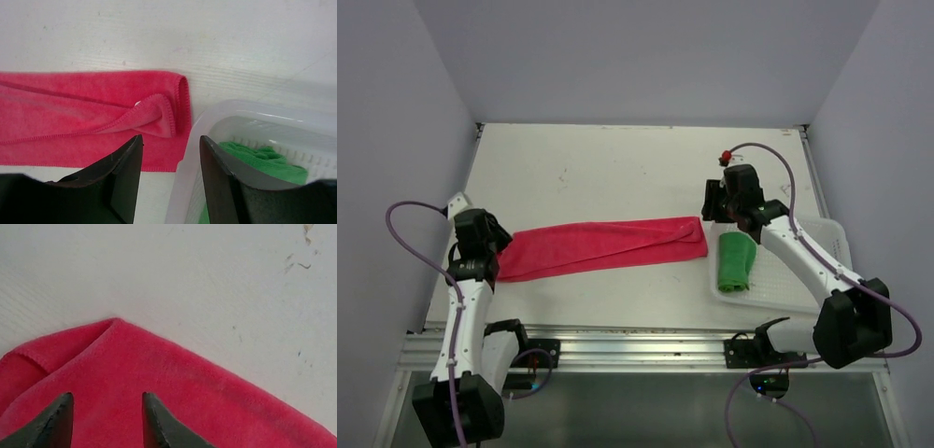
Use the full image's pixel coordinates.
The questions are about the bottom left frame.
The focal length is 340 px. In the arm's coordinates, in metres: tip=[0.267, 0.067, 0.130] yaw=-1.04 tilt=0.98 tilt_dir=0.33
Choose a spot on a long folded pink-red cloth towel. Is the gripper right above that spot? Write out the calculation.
Long folded pink-red cloth towel: at (191, 399)
Where the gripper would land: (72, 388)
Offset right in the image ≈ 0.101 m
Offset up in the image ≈ -0.009 m
Image right, in the arm's axes = (cos(yaw), sin(yaw)) = (cos(-1.04), sin(-1.04)) = (0.506, -0.862)
Image up, in the arm's axes = (-sin(yaw), cos(yaw)) = (0.862, 0.506)
Move = offset right × image right + offset up × image up = 0.101 × (0.506, -0.862) + (-0.009) × (0.862, 0.506) = (0.043, -0.092) m
New position = tip + move = (0.267, 0.067) + (0.043, -0.092) = (0.310, -0.025) m
Distance to move = √(0.043² + (-0.092)²) = 0.102 m
Lined up (within 0.02 m)? 0.102 ≥ 0.02, so no
